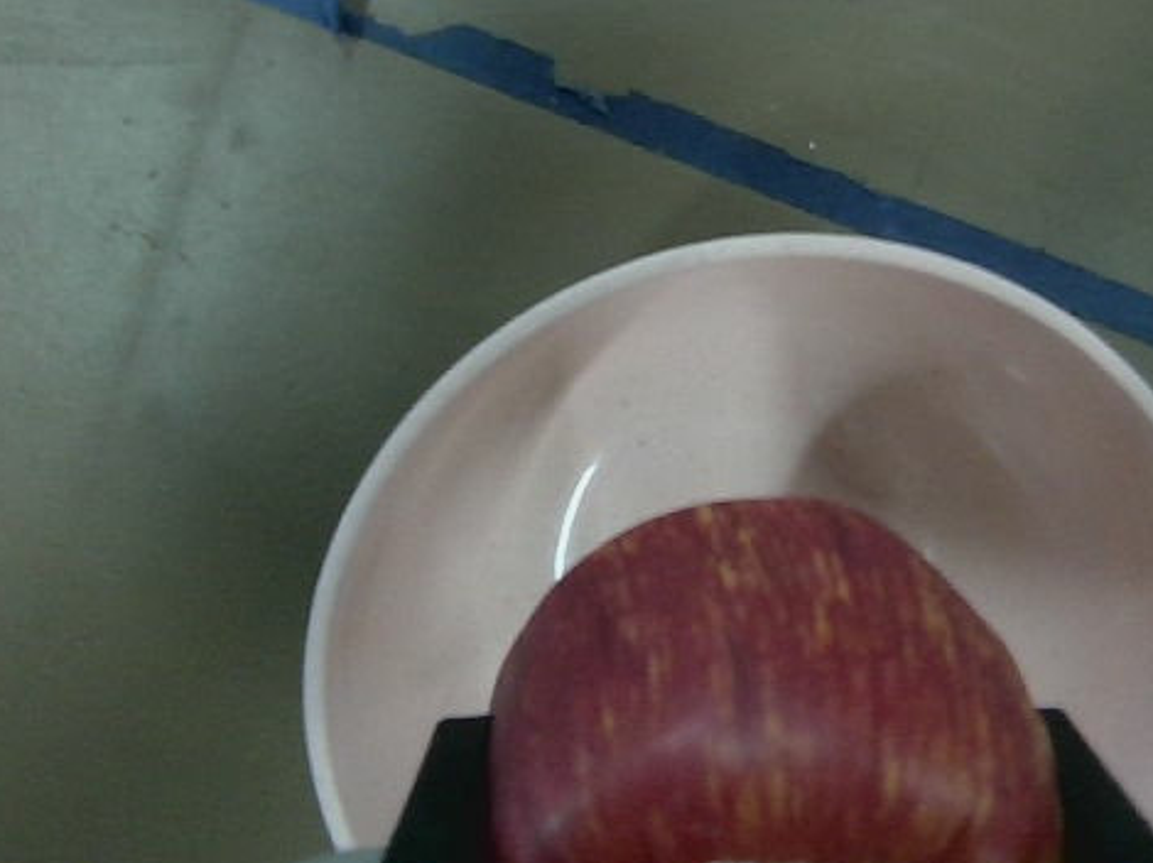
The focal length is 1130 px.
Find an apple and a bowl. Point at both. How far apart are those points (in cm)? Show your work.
Apple: pixel (764, 736), depth ~ 12.4 cm
Bowl: pixel (884, 376), depth ~ 23.1 cm
Gap across the image ~ 5.0 cm
Depth gap = 23.1 - 12.4 = 10.7 cm
Total distance = sqrt(gap across the image**2 + depth gap**2) = sqrt(5.0**2 + 10.7**2) = 11.8 cm
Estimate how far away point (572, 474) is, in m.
0.239
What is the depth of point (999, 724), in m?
0.130
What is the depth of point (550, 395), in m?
0.227
